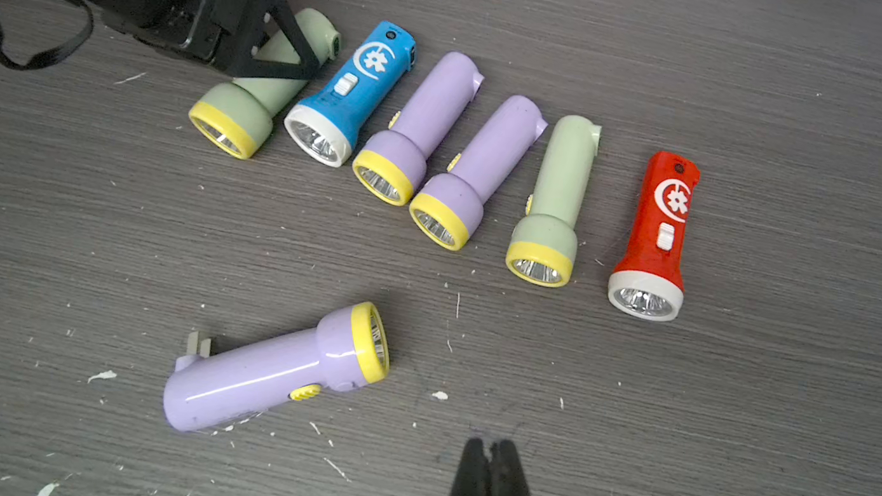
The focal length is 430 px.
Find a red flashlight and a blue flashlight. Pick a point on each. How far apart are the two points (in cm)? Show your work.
Red flashlight: at (654, 234), depth ≈ 28.7 cm
Blue flashlight: at (351, 93), depth ≈ 30.9 cm
Difference in the image plane ≈ 23.1 cm
Depth difference = 30.9 - 28.7 = 2.2 cm
Straight-line distance = sqrt(difference in the image plane^2 + depth difference^2) = sqrt(23.1^2 + 2.2^2) = 23.2 cm
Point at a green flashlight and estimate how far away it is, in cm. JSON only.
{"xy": [232, 119], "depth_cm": 28.9}
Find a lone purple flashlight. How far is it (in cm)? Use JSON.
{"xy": [272, 366], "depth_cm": 24.5}
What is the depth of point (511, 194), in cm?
33.1
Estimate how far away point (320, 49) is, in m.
0.329
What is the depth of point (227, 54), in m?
0.261
